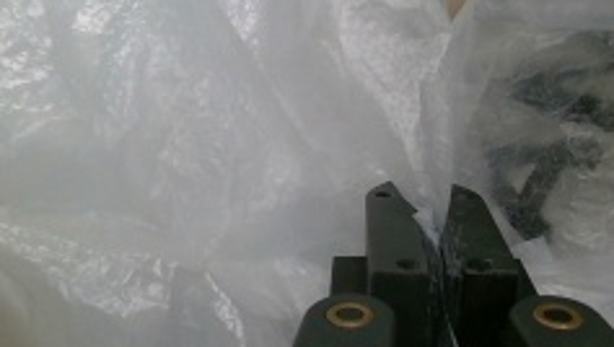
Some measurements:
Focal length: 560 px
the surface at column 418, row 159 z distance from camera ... 11.9 cm.
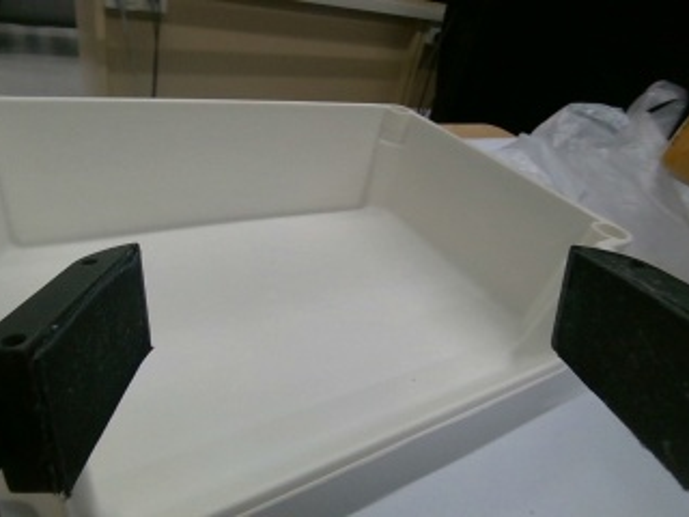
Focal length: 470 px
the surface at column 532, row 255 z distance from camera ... 28.5 cm.
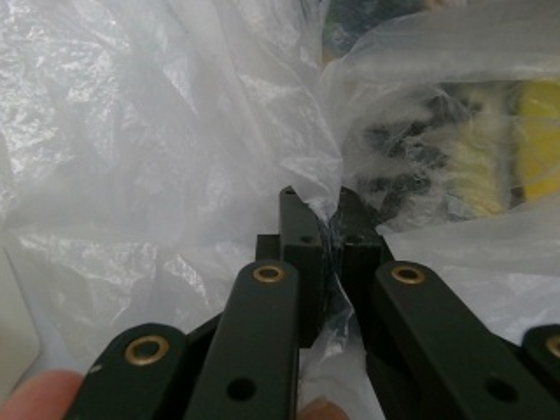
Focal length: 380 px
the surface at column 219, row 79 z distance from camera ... 14.4 cm.
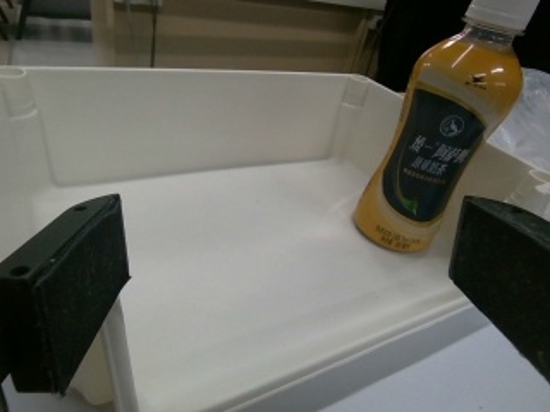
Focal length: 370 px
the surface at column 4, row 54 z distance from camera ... 230.2 cm.
